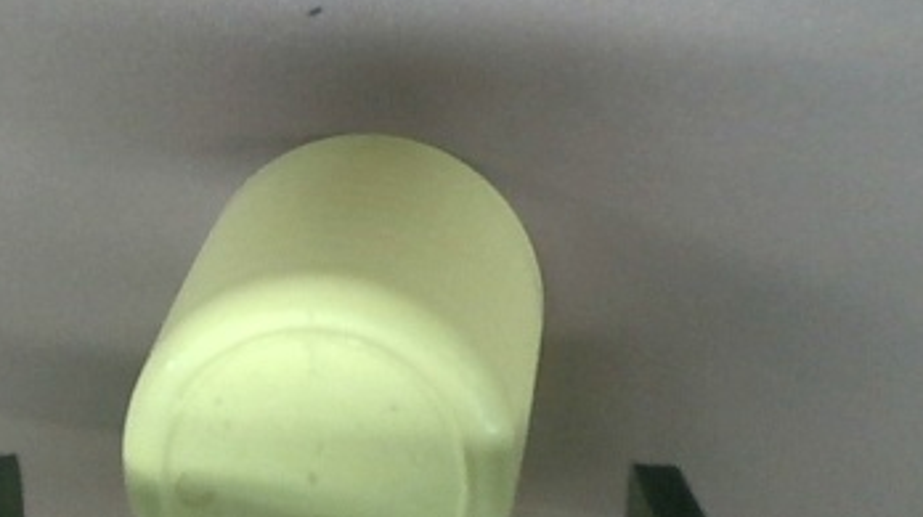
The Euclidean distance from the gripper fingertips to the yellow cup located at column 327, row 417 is 31 mm.
